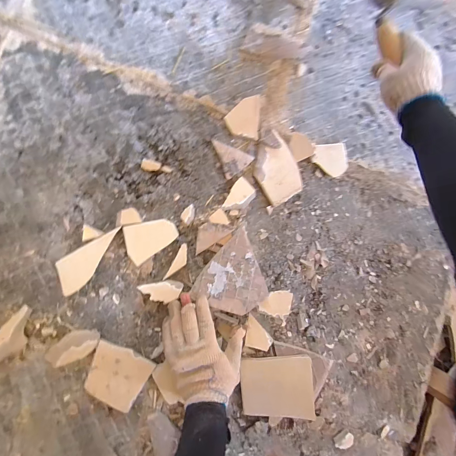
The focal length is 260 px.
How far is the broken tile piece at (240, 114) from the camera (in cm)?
51.1
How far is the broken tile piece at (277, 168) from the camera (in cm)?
51.0
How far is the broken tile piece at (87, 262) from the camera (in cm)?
45.7
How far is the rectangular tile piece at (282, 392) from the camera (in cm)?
48.2
